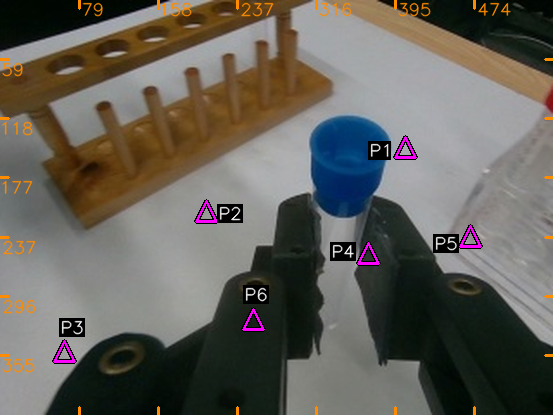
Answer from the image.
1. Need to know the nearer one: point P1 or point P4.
point P4
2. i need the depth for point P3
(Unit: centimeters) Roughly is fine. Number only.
21
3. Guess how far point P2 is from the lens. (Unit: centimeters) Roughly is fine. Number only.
27
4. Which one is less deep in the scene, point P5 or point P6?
point P6
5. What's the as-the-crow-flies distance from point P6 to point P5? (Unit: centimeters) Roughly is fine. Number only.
21
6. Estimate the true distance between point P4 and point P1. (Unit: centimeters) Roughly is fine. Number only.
24
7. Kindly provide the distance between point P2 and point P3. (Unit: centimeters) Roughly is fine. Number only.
12
